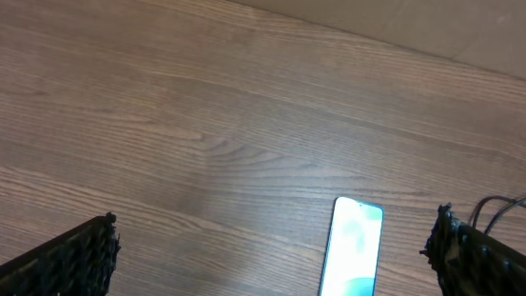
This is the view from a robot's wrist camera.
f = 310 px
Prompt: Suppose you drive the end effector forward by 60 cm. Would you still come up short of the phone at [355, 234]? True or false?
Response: False.

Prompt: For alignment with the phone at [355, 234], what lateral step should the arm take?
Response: About 0.135 m to the right.

